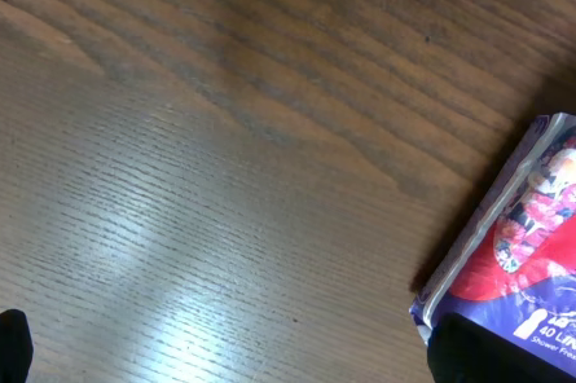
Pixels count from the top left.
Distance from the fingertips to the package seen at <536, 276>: 0.155 metres.
